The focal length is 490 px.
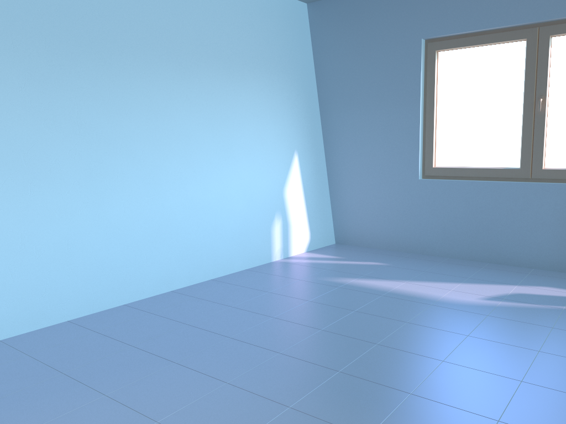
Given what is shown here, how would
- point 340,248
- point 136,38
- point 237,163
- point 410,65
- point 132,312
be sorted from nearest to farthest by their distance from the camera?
point 132,312
point 136,38
point 237,163
point 410,65
point 340,248

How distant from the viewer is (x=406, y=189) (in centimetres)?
466

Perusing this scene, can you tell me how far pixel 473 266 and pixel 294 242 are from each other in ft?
5.29

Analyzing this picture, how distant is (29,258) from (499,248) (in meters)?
3.60

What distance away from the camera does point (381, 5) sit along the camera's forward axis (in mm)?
4590

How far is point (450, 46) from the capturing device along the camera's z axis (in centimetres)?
430

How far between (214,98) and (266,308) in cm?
177

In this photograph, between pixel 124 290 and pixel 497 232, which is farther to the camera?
pixel 497 232

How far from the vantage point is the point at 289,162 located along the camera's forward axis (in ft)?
15.3

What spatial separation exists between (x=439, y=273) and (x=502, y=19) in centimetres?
213

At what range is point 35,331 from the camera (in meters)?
2.87

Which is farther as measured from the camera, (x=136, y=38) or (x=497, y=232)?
(x=497, y=232)

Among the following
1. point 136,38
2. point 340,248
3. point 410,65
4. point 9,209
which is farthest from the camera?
point 340,248

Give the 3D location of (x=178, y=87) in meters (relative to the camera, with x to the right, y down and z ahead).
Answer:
(-0.78, -0.93, 3.65)

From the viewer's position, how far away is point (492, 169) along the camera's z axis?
4214 millimetres

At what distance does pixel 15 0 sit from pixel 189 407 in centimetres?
241

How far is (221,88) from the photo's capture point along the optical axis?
4.02 meters

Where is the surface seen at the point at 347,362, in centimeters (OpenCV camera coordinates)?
(32, 74, 239)

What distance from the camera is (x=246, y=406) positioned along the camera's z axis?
6.61 ft

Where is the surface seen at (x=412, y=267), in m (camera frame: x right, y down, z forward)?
(1.10, 0.47, 4.18)

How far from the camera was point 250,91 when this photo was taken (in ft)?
14.1

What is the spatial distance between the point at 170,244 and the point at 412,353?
1.91m

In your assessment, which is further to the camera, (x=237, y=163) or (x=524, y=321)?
(x=237, y=163)
